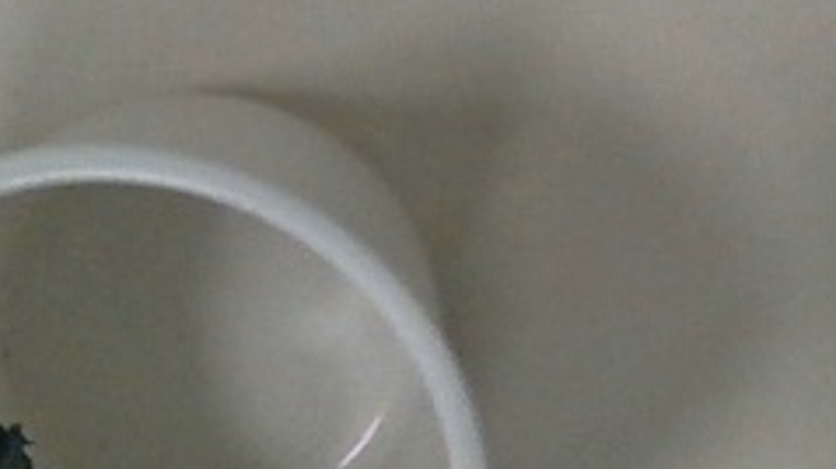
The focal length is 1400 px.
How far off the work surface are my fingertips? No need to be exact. 152 mm.
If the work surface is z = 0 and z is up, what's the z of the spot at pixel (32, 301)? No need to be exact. 0 mm.
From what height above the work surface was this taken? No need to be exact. 249 mm.
